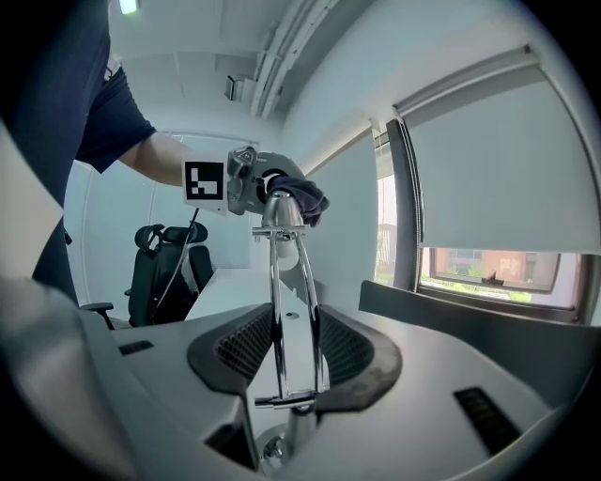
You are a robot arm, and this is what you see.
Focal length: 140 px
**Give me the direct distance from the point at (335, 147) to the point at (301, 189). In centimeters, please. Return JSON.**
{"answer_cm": 90.5}

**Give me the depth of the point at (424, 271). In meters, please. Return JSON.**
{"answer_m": 0.499}

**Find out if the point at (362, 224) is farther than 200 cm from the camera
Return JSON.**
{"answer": false}

